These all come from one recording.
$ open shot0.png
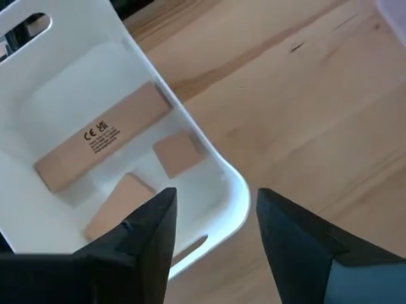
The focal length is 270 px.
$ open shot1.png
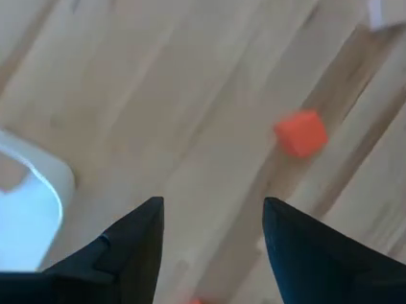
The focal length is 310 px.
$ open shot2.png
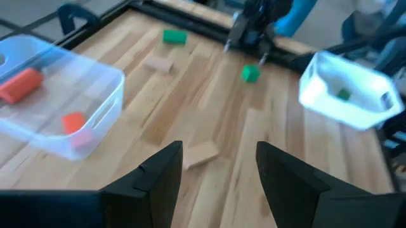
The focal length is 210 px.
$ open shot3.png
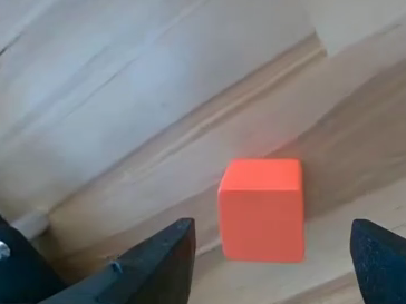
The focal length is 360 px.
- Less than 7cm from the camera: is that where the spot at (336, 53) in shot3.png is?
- No
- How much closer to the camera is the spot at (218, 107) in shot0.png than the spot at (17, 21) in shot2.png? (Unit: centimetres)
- 149.4cm
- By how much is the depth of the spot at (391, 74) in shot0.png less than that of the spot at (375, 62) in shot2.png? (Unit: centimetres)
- 28.5cm
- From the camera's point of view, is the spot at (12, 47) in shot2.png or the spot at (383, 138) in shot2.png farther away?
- The spot at (383, 138) in shot2.png
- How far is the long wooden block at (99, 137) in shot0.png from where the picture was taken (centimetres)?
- Roughly 22.8cm
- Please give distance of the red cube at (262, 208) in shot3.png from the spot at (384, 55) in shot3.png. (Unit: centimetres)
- Roughly 7.0cm
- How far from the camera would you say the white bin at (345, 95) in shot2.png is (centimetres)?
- Roughly 53.5cm
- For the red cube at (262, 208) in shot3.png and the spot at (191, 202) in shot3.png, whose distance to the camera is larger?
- The spot at (191, 202) in shot3.png
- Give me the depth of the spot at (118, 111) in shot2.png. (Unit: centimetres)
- Roughly 35.3cm
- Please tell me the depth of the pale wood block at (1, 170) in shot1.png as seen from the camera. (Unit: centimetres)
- Roughly 23.3cm
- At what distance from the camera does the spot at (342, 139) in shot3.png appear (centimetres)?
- Roughly 13.8cm
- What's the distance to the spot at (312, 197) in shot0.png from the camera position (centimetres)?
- Roughly 23.9cm
